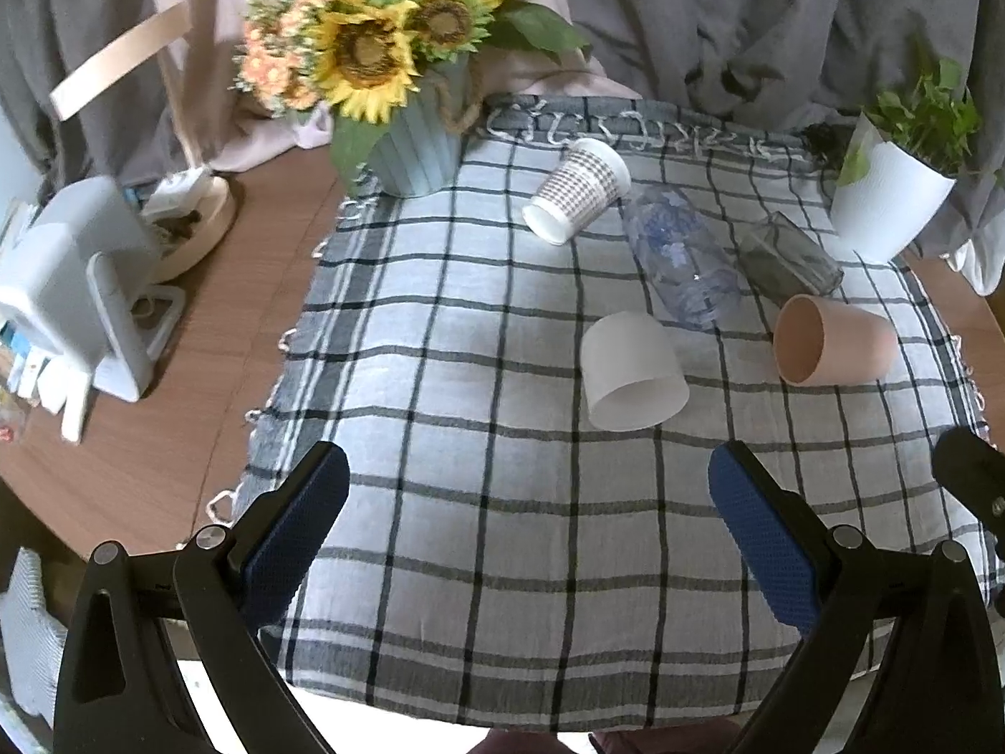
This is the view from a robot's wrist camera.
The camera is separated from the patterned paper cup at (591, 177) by 39 cm.
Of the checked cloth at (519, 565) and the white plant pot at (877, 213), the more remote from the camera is the white plant pot.
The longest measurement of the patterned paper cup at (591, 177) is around 11 cm.
